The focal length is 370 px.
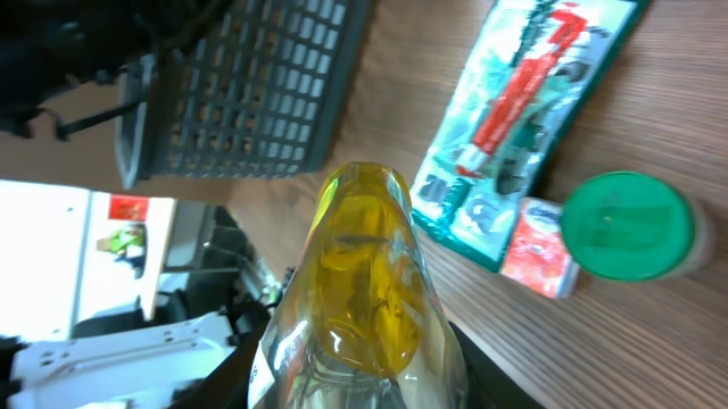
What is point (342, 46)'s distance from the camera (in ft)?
1.834

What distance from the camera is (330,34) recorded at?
1.766 ft

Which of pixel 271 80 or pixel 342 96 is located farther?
pixel 342 96

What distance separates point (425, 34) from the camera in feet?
1.523

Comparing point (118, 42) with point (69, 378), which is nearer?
point (118, 42)

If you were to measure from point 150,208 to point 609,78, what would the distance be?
234.2 cm

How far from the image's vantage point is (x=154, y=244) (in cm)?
209.6

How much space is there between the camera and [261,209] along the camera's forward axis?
806mm

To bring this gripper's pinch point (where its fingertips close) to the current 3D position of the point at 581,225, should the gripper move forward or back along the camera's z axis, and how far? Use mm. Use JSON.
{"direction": "forward", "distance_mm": 135}

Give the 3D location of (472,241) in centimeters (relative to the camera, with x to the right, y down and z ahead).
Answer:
(11.4, 3.8, 37.3)

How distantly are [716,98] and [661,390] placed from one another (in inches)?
8.12

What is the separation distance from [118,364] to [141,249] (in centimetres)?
213.5

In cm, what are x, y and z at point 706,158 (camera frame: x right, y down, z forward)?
(23.7, -3.1, 25.0)

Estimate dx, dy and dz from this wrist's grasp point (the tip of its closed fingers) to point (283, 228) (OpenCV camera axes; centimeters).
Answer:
(-14.7, 1.3, 61.8)

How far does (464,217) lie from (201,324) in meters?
0.330

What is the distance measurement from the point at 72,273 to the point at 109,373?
92.99 inches

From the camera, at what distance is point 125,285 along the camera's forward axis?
2389 millimetres

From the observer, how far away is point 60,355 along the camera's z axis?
14.15 inches

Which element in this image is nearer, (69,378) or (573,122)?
(573,122)

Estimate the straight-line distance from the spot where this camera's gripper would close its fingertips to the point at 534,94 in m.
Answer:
0.275

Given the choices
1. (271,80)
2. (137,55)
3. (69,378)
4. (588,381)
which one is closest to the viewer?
(137,55)

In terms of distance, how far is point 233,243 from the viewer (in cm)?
263.2

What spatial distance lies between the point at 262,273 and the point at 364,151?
2199 mm

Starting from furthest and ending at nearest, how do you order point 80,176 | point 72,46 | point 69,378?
point 80,176
point 69,378
point 72,46

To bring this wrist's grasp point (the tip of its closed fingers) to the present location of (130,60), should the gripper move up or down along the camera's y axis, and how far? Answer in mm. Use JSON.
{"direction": "up", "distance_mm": 139}

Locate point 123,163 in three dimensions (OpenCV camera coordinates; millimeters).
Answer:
(-358, -62, 553)

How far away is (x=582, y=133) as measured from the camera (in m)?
0.312
